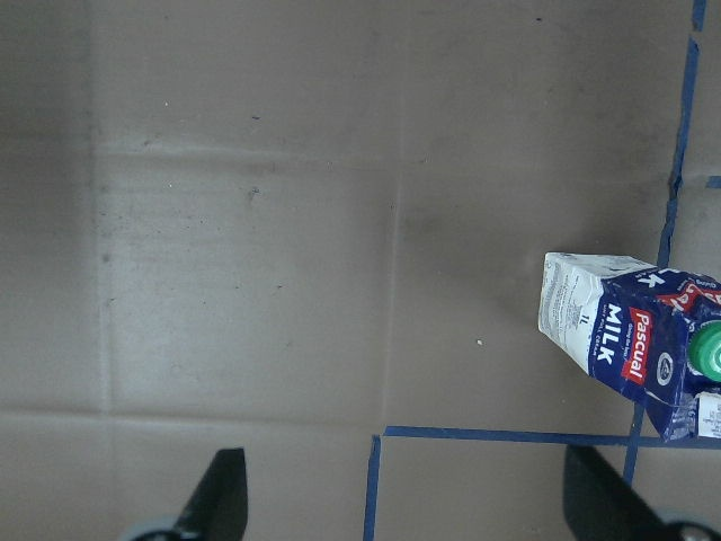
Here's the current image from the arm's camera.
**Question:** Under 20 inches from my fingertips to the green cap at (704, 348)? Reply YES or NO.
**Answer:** YES.

